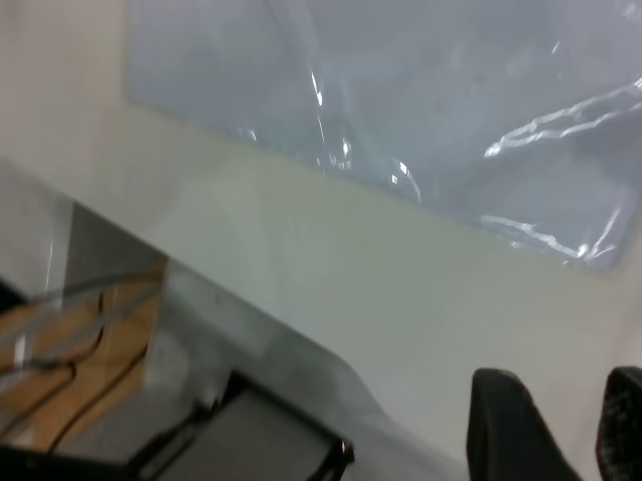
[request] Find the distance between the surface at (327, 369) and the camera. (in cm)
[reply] 78.7 centimeters.
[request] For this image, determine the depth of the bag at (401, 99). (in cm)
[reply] The camera is 33.4 centimeters from the bag at (401, 99).
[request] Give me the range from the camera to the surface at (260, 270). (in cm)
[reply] The camera is 43.0 centimeters from the surface at (260, 270).
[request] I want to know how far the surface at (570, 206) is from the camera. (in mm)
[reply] The surface at (570, 206) sits about 316 millimeters away.
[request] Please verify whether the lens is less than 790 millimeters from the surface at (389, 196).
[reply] Yes
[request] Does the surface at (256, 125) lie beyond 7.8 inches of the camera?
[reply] Yes
